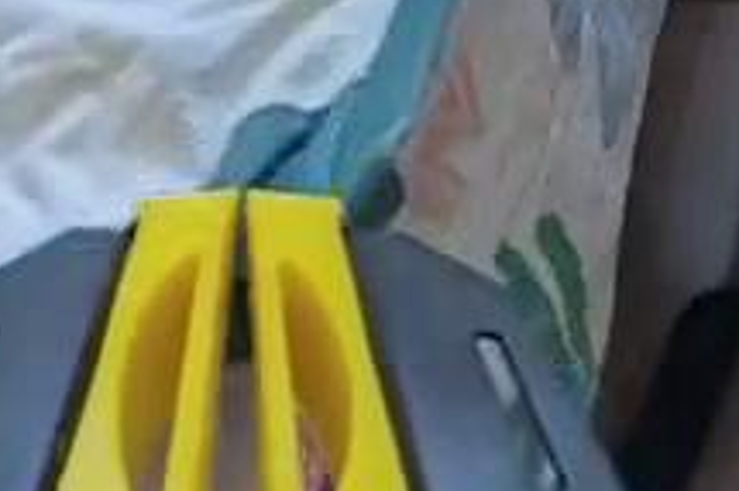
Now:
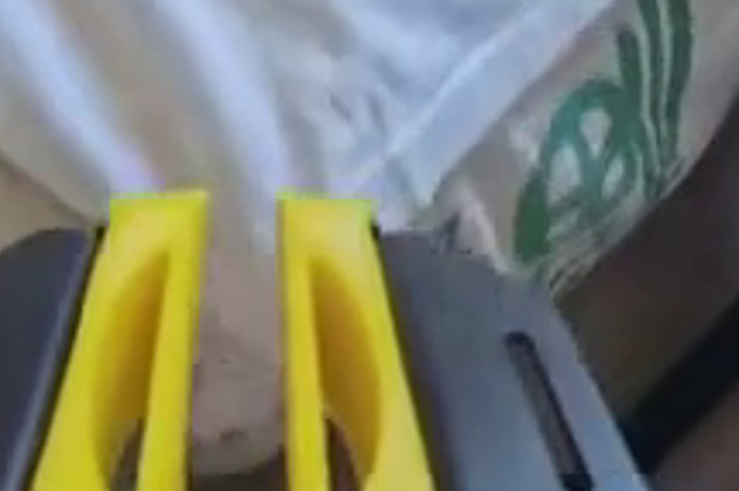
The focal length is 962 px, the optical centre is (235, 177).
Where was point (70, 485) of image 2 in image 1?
moved
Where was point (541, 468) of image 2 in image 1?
on the gripper
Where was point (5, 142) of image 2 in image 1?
out of view
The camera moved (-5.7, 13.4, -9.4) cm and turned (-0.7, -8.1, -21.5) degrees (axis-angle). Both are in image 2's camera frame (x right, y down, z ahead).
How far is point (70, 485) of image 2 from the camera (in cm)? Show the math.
Match in image 1: it moved, so can't triangulate
Depth by eye ≈ 8.1 cm
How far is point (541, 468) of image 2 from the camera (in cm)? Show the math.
Match in image 1: it moves with the camera, so can't triangulate
Depth by eye ≈ 8.2 cm
